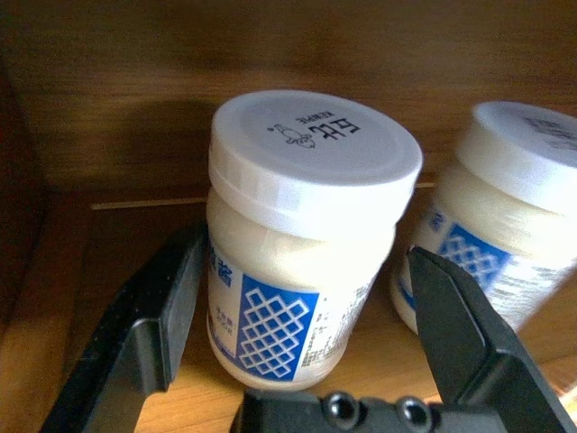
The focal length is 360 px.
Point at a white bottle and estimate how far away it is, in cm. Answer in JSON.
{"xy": [313, 171], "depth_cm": 7.8}
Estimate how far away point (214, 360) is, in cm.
13.9
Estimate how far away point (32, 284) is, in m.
0.154
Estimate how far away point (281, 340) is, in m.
0.110
